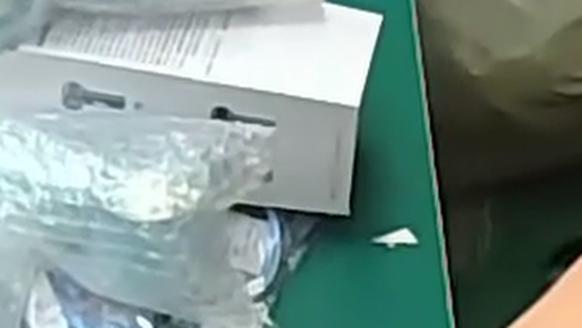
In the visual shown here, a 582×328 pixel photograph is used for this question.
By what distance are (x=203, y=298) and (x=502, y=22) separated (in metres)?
0.835

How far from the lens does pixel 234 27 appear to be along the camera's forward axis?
0.593 meters

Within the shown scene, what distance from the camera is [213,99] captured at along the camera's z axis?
576mm

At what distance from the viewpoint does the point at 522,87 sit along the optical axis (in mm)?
1336

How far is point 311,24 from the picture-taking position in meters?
0.601

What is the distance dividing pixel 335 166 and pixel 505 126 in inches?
32.07

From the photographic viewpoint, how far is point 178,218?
540 millimetres

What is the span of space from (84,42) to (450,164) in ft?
2.732

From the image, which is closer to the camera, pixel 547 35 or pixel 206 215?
pixel 206 215

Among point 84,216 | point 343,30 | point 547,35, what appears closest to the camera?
point 84,216

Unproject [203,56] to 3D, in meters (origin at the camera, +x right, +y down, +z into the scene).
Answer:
(-0.041, -0.050, 0.588)

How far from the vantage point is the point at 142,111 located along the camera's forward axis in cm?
58.7

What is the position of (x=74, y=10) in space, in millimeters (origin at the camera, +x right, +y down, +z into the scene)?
(-100, -71, 579)

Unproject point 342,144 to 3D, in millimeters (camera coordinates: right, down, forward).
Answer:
(23, -9, 579)

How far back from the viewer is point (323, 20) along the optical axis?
23.78 inches

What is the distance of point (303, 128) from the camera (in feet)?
1.887

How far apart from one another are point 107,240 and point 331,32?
14.9 centimetres

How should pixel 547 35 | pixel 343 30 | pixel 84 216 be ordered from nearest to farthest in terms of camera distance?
pixel 84 216 → pixel 343 30 → pixel 547 35

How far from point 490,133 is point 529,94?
60 mm

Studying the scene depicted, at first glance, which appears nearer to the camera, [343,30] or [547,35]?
[343,30]

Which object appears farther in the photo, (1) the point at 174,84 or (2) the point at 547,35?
(2) the point at 547,35

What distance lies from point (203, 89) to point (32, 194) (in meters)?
0.090

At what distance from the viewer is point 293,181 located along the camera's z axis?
1.945 ft
